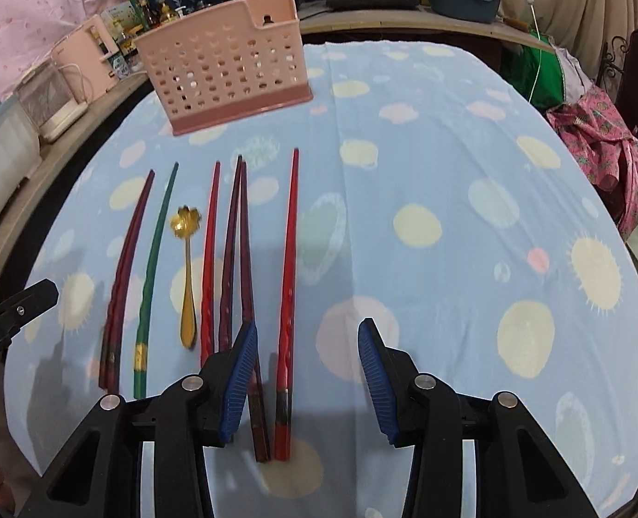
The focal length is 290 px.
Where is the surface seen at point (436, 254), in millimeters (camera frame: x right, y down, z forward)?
(76, -3, 174)

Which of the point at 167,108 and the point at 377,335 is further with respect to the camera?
the point at 167,108

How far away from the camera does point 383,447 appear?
120 mm

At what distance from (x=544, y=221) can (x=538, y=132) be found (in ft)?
0.491

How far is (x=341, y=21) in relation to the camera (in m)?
0.509

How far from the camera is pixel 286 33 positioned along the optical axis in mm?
238

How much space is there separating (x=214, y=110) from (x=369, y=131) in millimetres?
187

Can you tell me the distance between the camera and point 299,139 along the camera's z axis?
0.852 ft

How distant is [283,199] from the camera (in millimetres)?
219

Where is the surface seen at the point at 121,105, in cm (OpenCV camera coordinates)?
(-43.1, -34.2, 45.4)

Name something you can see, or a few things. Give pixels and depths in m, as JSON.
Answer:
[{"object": "bright red chopstick", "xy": [288, 270], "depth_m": 0.183}, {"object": "pink slotted holder", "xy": [223, 67], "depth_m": 0.253}]

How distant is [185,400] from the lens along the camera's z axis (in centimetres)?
6.6

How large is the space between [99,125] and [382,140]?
54.9 cm

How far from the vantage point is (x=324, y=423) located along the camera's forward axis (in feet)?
0.432

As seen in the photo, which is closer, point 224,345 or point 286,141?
point 224,345

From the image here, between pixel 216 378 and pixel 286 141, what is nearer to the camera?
pixel 216 378

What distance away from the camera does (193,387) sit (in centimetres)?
7.2

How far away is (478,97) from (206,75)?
0.329 meters
